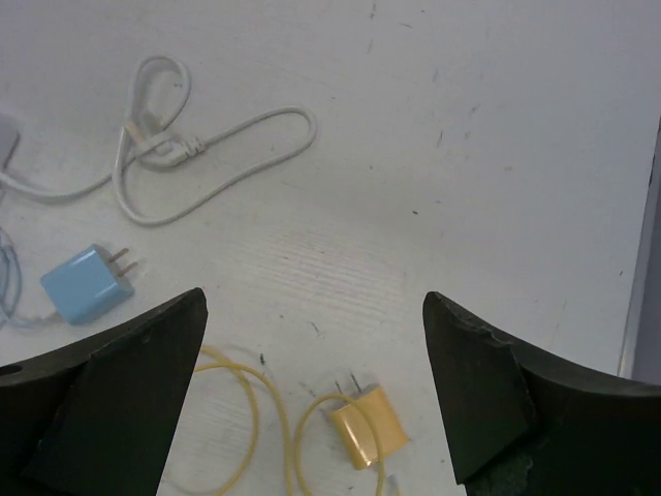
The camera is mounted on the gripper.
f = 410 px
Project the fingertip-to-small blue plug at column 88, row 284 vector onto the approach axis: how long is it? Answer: 7.5 cm.
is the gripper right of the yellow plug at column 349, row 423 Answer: Nope.
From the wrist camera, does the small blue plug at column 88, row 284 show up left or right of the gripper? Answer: Left.
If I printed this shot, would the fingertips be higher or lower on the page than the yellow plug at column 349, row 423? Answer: Higher.
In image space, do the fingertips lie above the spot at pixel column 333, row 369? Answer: Yep.
